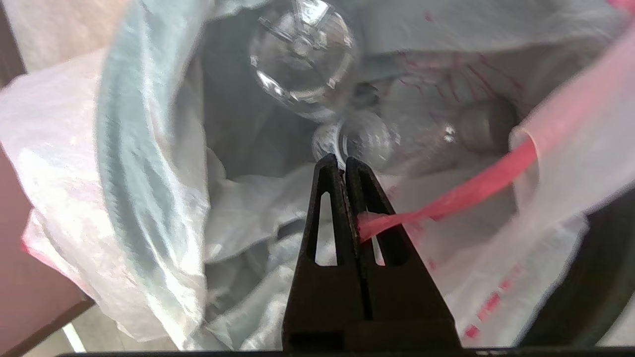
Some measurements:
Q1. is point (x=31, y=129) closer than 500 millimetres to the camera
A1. yes

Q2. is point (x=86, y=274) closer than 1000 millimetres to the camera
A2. yes

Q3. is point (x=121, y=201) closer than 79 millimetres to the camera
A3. no

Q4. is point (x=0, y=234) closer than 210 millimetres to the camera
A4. no

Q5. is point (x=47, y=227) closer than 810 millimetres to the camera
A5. yes

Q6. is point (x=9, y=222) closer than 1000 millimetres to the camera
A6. yes

